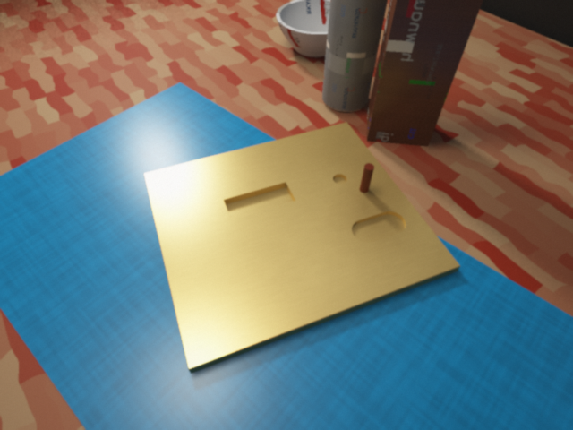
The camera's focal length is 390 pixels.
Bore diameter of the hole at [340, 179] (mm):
13 mm
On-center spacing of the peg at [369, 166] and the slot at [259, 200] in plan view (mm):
95 mm
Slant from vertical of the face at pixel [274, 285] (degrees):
90 degrees
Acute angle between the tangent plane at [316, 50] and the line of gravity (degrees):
36 degrees
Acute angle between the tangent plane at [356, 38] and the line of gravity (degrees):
0 degrees
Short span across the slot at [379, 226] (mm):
24 mm
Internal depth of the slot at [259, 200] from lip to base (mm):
7 mm
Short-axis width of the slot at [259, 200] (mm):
24 mm
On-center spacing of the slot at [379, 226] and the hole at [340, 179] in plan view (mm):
62 mm
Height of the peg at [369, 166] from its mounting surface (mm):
29 mm
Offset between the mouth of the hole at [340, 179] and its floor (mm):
4 mm
